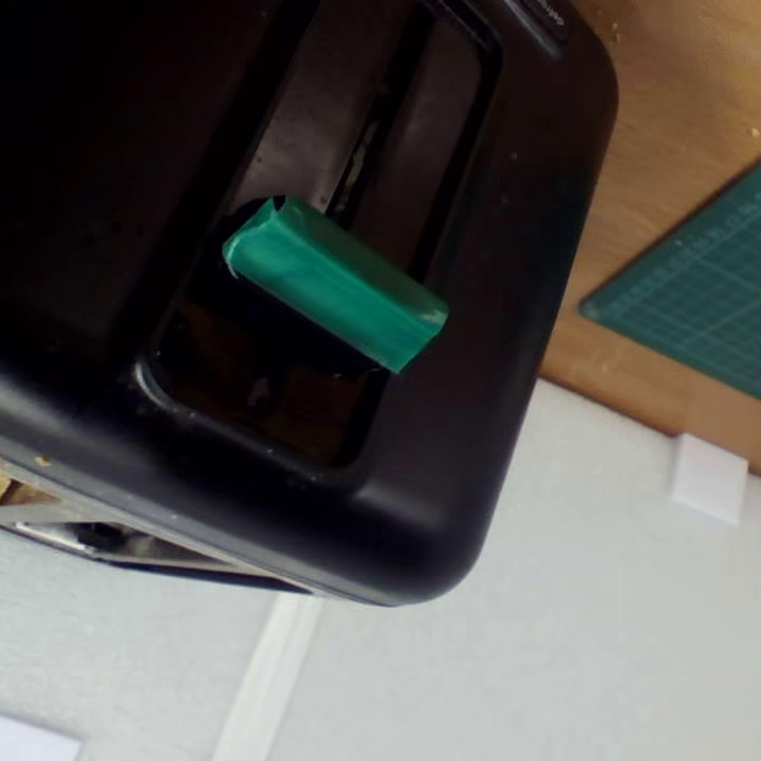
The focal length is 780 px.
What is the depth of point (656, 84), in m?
0.42
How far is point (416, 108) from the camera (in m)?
0.29
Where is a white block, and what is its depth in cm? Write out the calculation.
Location: (710, 468)
Endpoints: (673, 468), (743, 490)
Size in pixels = sqrt((743 - 673)^2 + (490 - 468)^2) = 73 px
Real size: about 7.7 cm
Depth = focal length * real size / size in pixels = 780 * 7.7 / 73 = 82.3 cm
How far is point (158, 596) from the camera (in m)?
0.59
